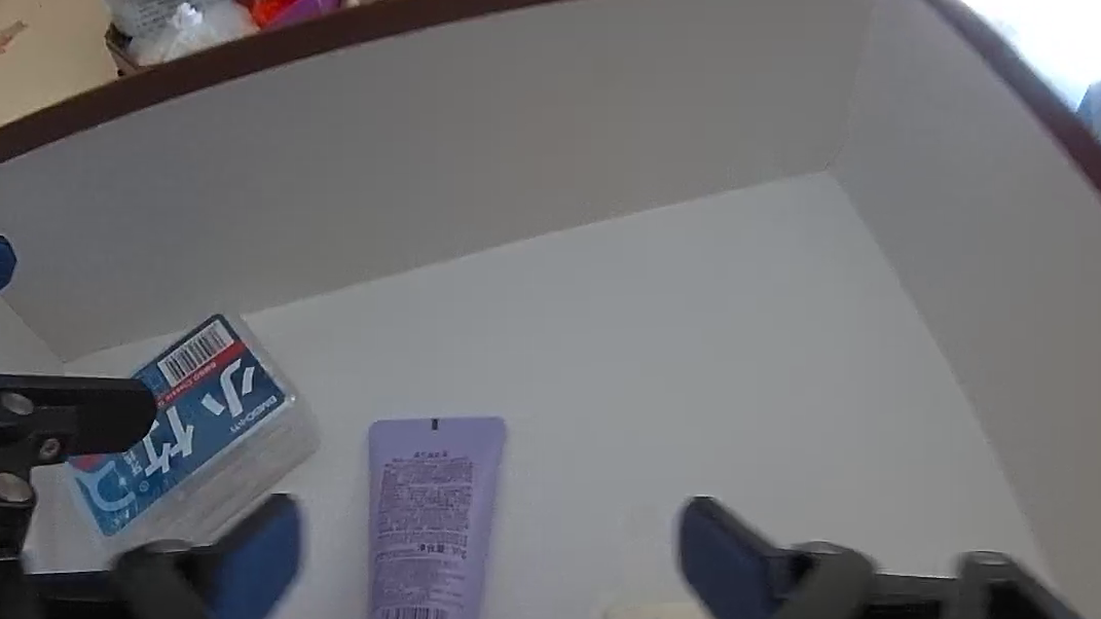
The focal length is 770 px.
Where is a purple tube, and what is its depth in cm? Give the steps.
Position in the image: (432, 469)
Opposite edges: (371, 567), (484, 569)
Size in the image = √((484 - 371)² + (569 - 567)²) = 113 px
Physical size ≈ 3.3 cm
Distance = focal length · physical size / size in the image = 770 · 3.3 / 113 = 22.5 cm
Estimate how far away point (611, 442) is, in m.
0.25
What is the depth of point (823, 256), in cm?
28.0
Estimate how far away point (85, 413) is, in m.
0.14
